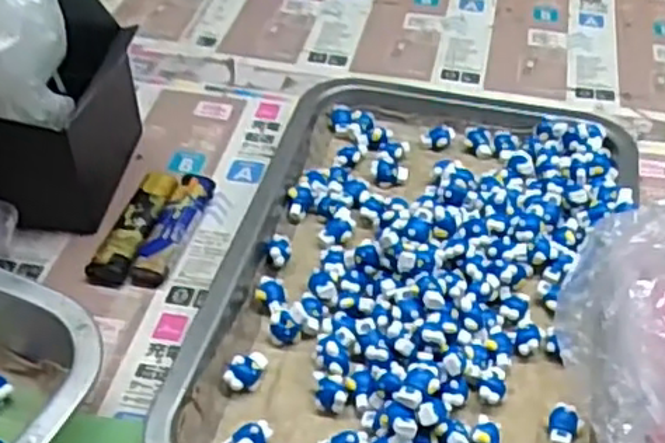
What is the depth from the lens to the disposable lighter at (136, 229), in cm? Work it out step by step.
Edge pixels: (168, 172), (97, 285)
Physical size parallel to the image plane ≈ 7.3 cm
Size in pixels = √((168 - 97)² + (285 - 172)²) = 133 px
Focal length ≈ 800 px
Distance from the camera = focal length × physical size / size in pixels = 800 × 7.3 / 133 = 43.9 cm
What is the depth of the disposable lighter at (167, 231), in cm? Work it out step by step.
Edge pixels: (203, 176), (139, 287)
Physical size parallel to the image plane ≈ 7.0 cm
Size in pixels = √((203 - 139)² + (287 - 176)²) = 128 px
Distance from the camera = focal length × physical size / size in pixels = 800 × 7.0 / 128 = 43.8 cm
